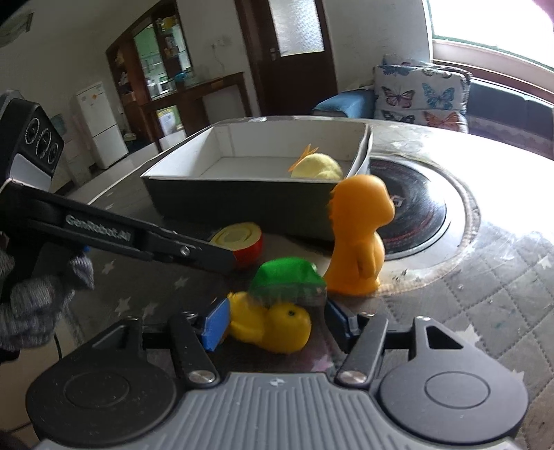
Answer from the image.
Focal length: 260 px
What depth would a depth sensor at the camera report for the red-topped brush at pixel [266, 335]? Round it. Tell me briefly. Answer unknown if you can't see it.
unknown

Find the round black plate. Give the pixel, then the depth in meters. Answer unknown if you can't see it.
[422, 215], 0.27 m

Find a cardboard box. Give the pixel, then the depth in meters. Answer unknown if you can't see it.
[242, 201], 0.27 m

